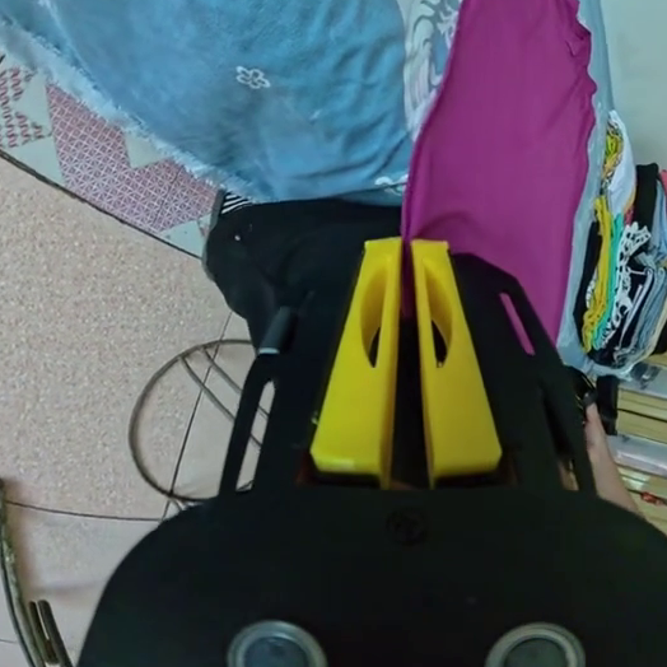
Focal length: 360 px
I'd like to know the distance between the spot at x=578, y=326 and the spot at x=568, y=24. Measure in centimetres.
Roughly 96.5 cm.
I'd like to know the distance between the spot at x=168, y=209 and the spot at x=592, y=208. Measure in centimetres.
Roughly 133.5 cm.
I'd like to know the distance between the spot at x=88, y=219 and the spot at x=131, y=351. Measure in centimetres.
Roughly 34.4 cm.
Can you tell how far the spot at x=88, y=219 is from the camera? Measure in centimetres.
Roughly 70.8 cm.
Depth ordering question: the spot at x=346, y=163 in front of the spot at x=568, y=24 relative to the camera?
Yes.
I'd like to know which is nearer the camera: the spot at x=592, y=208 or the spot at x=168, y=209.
The spot at x=168, y=209.
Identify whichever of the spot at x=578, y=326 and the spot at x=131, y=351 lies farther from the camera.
The spot at x=578, y=326.
